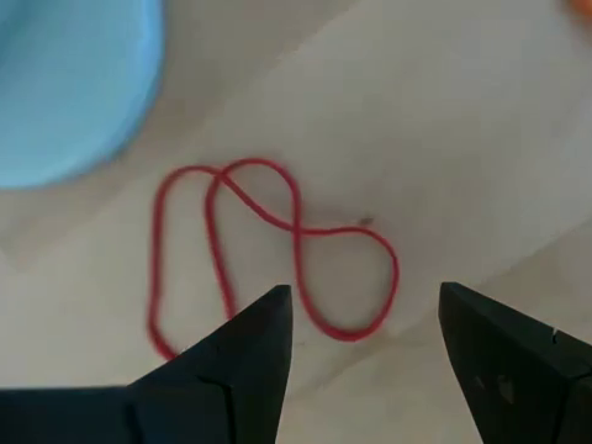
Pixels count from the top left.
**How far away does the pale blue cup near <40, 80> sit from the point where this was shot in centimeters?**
The pale blue cup near <40, 80> lies at roughly 12.9cm from the camera.

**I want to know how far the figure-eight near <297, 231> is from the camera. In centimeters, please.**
Relative to the camera, the figure-eight near <297, 231> sits at a depth of 13.4cm.

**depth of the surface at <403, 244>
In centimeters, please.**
Seen from the camera, the surface at <403, 244> lies at a depth of 12.9cm.

